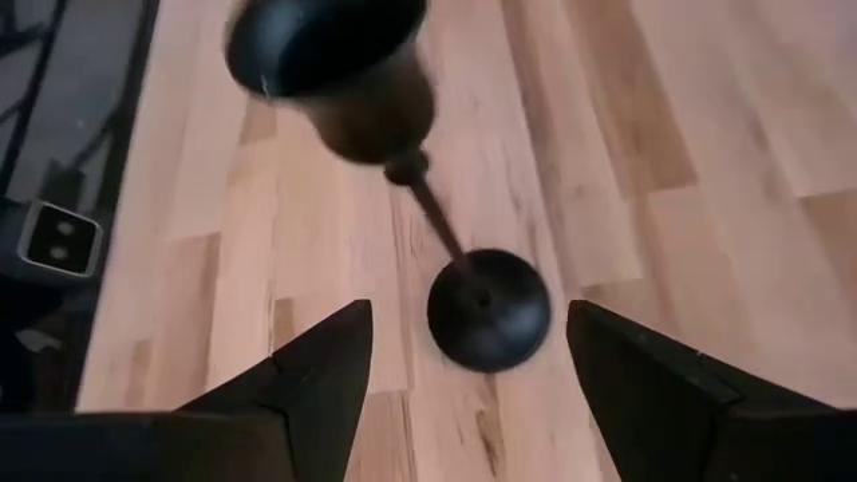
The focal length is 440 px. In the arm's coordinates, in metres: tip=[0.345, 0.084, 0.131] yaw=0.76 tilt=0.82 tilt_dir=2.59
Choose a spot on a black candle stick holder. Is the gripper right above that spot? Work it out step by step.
Black candle stick holder: at (319, 52)
Going straight down, the gripper lands at: (525, 378)
Error right in the image ≈ -0.013 m
Error up in the image ≈ 0.028 m
Image right, in the arm's axes = (cos(yaw), sin(yaw)) = (cos(0.76), sin(0.76)) = (0.725, 0.689)
Image up, in the arm's axes = (-sin(yaw), cos(yaw)) = (-0.689, 0.725)
Move = error right * image right + error up * image up = -0.013 * (0.725, 0.689) + 0.028 * (-0.689, 0.725) = (-0.029, 0.011) m
Target = tip + move = (0.345, 0.084) + (-0.029, 0.011) = (0.316, 0.095) m
Distance to move = sqrt((-0.029)^2 + 0.011^2) = 0.031 m
Lined up (within 0.02 m)? 0.031 >= 0.02, so no
